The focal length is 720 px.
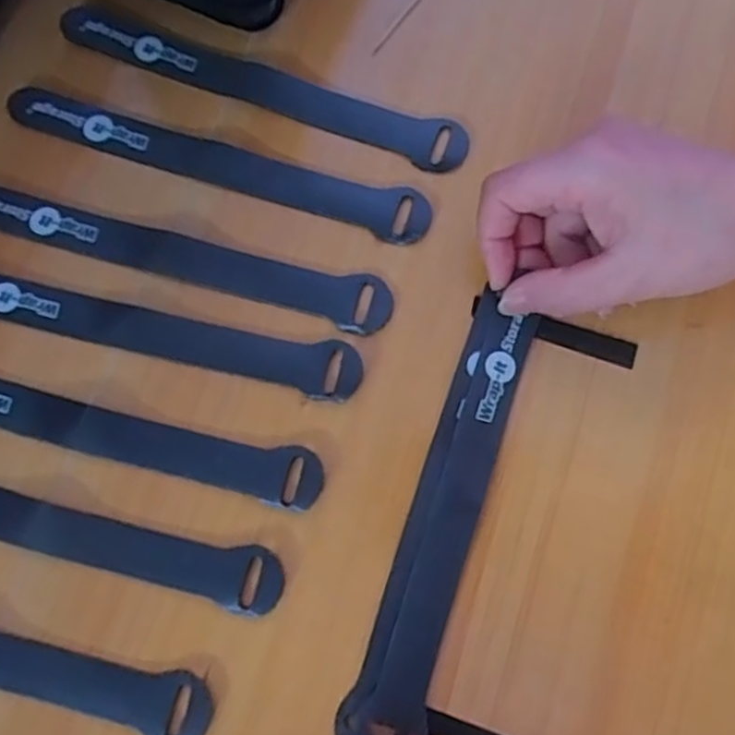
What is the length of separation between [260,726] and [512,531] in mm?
122

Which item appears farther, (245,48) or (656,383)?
(245,48)

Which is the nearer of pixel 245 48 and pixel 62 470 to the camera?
pixel 62 470

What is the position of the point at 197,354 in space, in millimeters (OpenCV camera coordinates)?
(-74, -6, 314)

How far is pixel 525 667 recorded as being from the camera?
27.6 centimetres

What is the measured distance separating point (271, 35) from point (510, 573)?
0.901 feet

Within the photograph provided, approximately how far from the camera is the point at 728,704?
26.9 centimetres

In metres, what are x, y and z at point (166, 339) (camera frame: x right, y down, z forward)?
(-0.087, -0.012, 0.317)

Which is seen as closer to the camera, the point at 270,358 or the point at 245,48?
the point at 270,358

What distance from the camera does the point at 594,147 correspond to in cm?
26.0

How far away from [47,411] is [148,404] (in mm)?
45

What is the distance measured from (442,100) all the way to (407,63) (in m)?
0.03

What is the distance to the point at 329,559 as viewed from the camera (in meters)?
0.29

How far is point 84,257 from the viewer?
0.33m

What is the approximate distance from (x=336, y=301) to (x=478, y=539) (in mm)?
117

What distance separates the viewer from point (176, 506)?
300mm

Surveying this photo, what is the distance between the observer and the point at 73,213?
33.6 cm

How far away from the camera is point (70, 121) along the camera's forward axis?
13.76 inches

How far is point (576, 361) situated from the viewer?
30.2 centimetres

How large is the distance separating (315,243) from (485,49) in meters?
0.12

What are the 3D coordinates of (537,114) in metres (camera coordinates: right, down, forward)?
(0.079, -0.117, 0.328)
